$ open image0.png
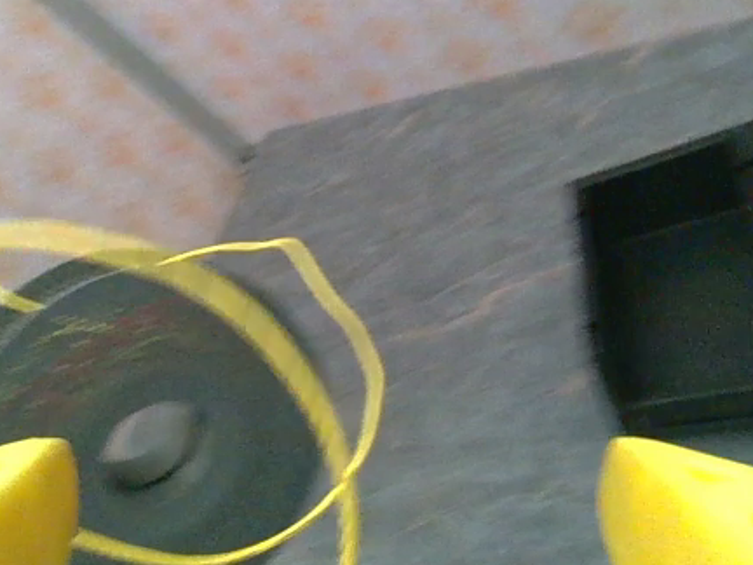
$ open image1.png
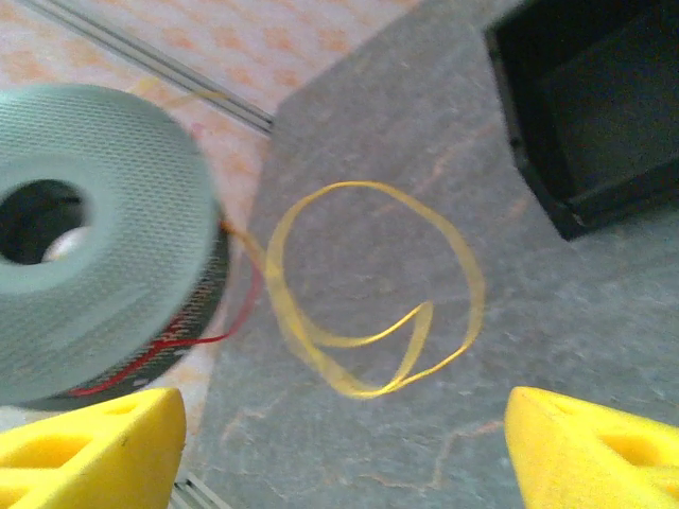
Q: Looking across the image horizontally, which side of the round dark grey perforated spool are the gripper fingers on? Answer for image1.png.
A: Right.
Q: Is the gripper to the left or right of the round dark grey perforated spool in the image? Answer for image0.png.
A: Right.
